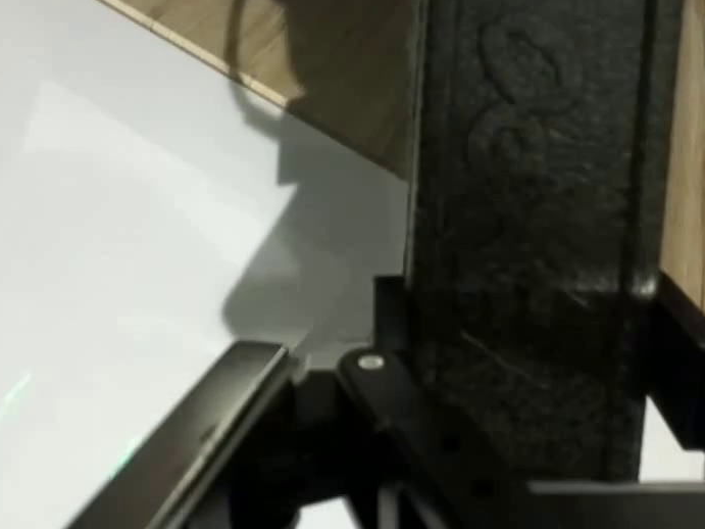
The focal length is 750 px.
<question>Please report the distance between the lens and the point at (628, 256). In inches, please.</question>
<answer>It's 5.7 in away.</answer>
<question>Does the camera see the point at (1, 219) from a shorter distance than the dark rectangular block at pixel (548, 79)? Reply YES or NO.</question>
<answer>NO</answer>
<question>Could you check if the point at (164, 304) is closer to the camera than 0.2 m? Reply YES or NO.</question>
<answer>NO</answer>
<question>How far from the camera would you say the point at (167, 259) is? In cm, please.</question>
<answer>Roughly 33.1 cm from the viewpoint.</answer>
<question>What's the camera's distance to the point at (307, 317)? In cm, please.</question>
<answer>It's 34.3 cm away.</answer>
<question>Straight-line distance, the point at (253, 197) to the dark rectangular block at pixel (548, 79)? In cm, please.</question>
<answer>Straight line: 24.3 cm.</answer>
